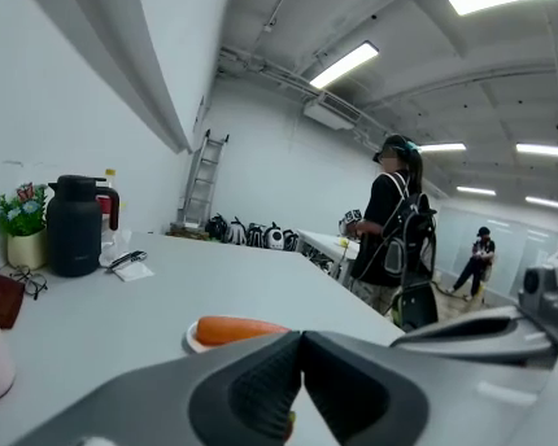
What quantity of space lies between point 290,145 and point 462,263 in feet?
16.994

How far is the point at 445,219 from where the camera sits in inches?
180.47

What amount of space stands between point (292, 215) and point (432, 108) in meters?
3.601

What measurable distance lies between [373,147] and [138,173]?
14.817ft

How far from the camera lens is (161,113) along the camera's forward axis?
4.169ft

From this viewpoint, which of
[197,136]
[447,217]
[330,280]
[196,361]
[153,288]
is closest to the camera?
[196,361]

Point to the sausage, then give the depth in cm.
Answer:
[242, 329], 28.8 cm

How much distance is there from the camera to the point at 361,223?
99.9cm

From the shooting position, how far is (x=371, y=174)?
175.62 inches

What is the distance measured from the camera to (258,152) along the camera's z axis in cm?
356.3

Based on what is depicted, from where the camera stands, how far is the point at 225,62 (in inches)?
107.12

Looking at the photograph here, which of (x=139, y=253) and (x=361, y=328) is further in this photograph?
(x=139, y=253)

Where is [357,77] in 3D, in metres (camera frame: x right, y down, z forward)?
(1.284, -2.514, 2.768)

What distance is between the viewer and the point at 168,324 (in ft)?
0.989

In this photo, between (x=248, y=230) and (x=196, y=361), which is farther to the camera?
(x=248, y=230)

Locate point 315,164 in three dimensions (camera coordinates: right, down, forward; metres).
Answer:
(0.758, -1.238, 3.952)

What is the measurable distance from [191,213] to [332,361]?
3597 mm

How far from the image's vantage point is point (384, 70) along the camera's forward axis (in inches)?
94.34
